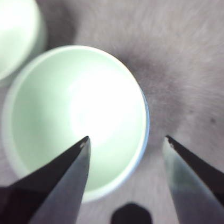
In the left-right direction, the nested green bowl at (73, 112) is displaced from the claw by 6.1 centimeters to the left.
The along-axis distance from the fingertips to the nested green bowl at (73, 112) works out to 13.0 centimeters.
